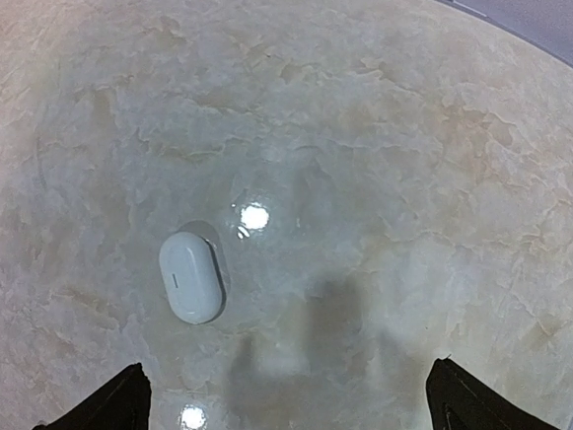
In this picture, how far from the camera is the surface at [1, 185] in centimetres?
Answer:
25.9
i need the depth for the surface at [319, 321]
(Unit: centimetres)
Answer:
24.4
what is distance of the surface at [434, 302] to the camera
(Unit: centimetres)
Answer:
24.5
From the camera's point of view, is the surface at [422, 252] more than 54 centimetres away? Reply YES or NO.
Answer:
NO.
Estimate the distance from the camera to the surface at [200, 81]. (Unit: centimetres)
Answer:
26.9
